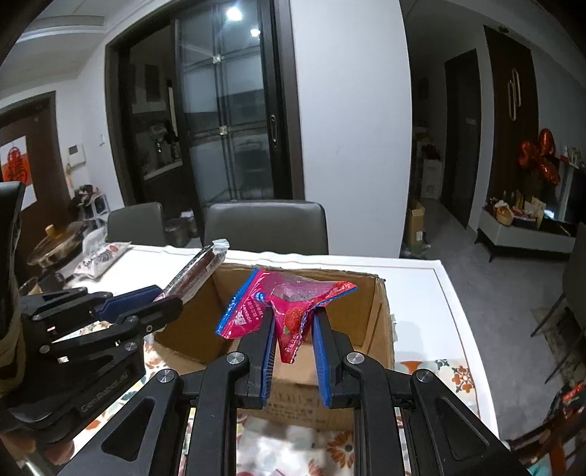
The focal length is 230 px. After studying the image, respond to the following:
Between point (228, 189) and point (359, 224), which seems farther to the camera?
point (228, 189)

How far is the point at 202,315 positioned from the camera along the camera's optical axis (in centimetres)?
28.8

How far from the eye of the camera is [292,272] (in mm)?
278

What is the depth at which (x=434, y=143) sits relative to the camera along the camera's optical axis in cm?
279.8

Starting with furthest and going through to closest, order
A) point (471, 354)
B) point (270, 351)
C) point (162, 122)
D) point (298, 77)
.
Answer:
point (162, 122)
point (298, 77)
point (471, 354)
point (270, 351)

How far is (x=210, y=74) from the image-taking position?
1.141 m

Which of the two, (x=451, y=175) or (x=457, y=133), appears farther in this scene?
(x=451, y=175)

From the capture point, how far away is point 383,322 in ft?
0.671

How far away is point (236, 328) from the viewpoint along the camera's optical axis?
5.04 inches

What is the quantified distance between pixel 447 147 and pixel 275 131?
2.559 m

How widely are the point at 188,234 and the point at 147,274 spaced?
1.855 metres

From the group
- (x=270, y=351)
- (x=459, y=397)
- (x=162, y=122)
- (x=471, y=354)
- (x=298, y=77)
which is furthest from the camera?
(x=162, y=122)

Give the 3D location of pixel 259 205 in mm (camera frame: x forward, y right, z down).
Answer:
(652, -94, -93)

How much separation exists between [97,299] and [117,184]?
202.7cm

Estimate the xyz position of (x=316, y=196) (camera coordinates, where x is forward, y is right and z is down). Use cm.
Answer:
(130.4, 13.3, -23.6)

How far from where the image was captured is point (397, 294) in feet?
1.409

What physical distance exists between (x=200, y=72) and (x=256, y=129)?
58.9 centimetres

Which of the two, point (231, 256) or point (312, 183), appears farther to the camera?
point (312, 183)

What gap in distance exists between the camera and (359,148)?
1122mm

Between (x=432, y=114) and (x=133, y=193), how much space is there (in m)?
3.899

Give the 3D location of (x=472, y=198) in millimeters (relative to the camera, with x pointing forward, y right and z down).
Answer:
(1962, 1958, -461)

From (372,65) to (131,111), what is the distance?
1900mm

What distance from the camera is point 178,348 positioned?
0.229 meters
